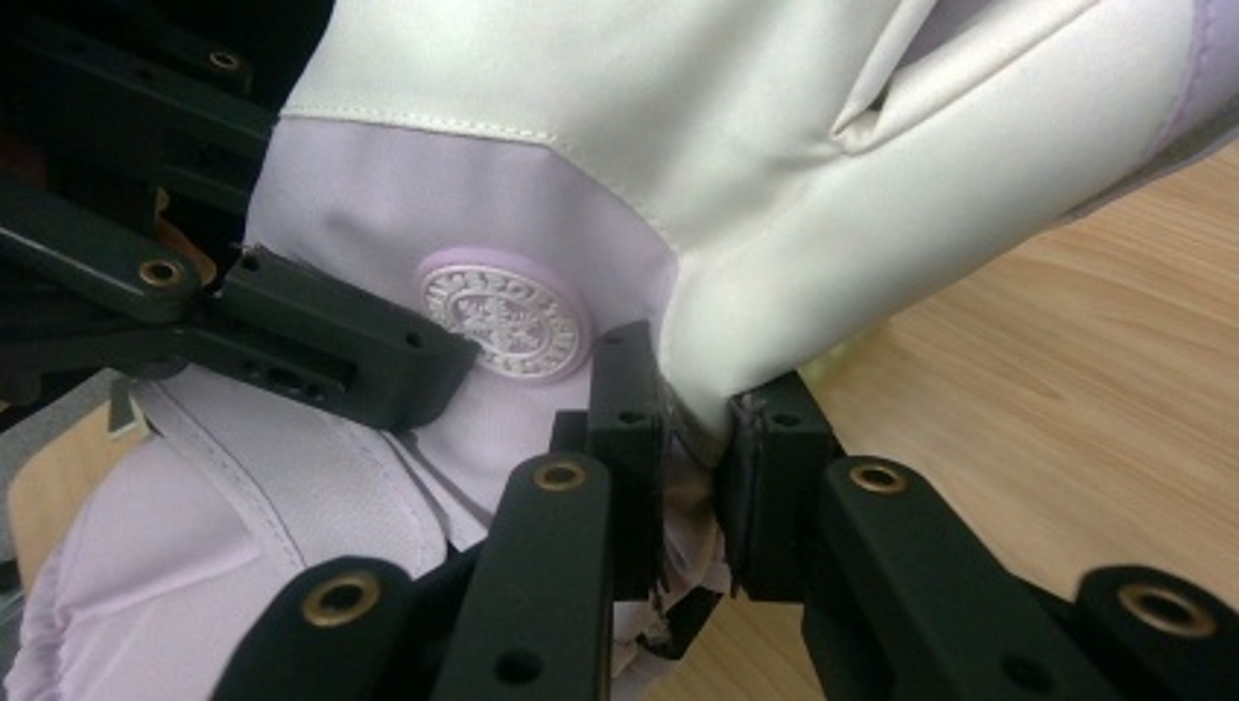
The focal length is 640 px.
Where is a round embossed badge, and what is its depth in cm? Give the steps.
Location: (498, 299)
Edge pixels: (443, 253), (574, 369)
Apparent size = √((574 − 443)² + (369 − 253)²) = 175 px
True size ≈ 2.6 cm
Distance from the camera = focal length × true size ÷ apparent size = 640 × 2.6 ÷ 175 = 9.5 cm
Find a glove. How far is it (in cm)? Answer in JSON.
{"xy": [729, 170], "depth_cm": 8.1}
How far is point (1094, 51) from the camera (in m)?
0.060
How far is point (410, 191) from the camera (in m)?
0.089
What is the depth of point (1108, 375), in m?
0.263
